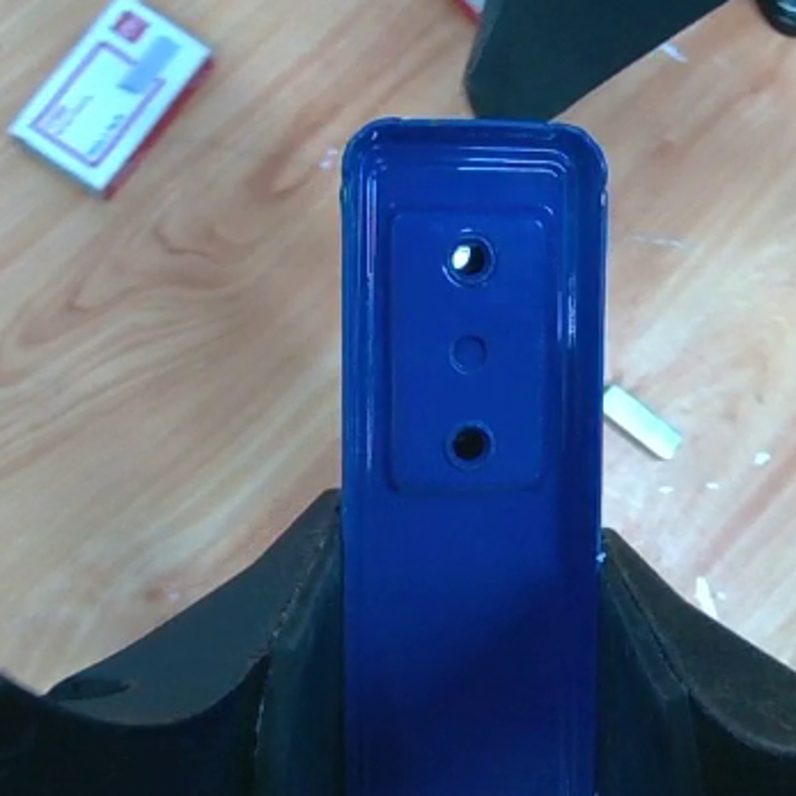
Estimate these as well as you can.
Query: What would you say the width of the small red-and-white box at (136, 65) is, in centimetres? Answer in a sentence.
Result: Width-wise, the small red-and-white box at (136, 65) comes in at 4.2 centimetres.
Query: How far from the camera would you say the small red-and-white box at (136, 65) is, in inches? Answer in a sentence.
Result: In camera coordinates, the small red-and-white box at (136, 65) has a depth of 13.0 inches.
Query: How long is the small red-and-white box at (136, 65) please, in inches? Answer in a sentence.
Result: The actual length of the small red-and-white box at (136, 65) is close to 2.7 inches.
